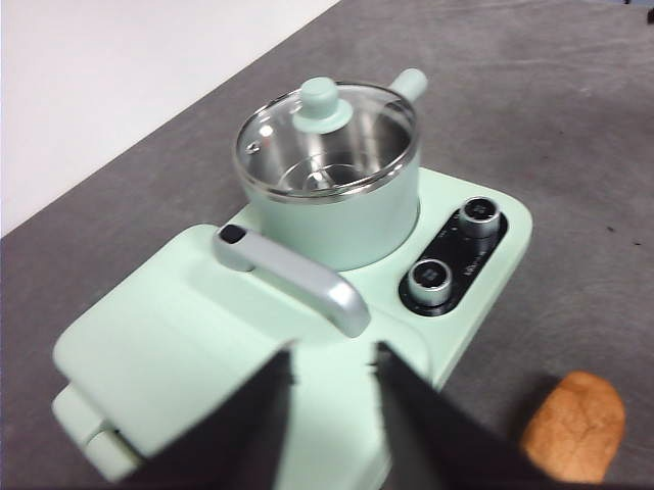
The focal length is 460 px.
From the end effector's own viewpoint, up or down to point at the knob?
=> Up in the wrist-cam view.
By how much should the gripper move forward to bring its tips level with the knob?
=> The knob is 270 mm ahead.
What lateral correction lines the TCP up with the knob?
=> Roughly 15 mm to the left for the knob.
